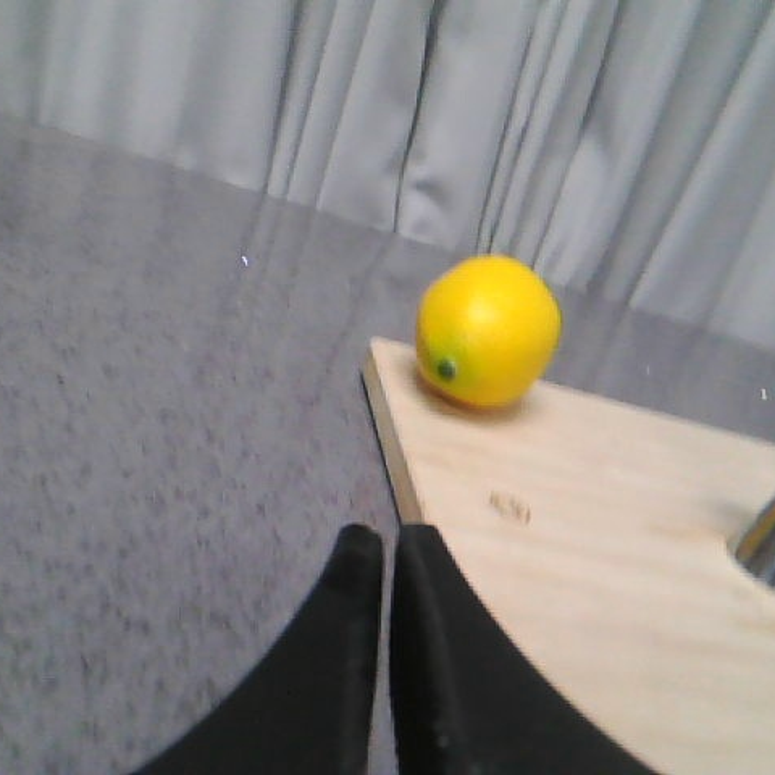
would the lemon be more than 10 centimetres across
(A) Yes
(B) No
B
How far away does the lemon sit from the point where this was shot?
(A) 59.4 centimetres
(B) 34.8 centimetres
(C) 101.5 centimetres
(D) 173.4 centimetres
B
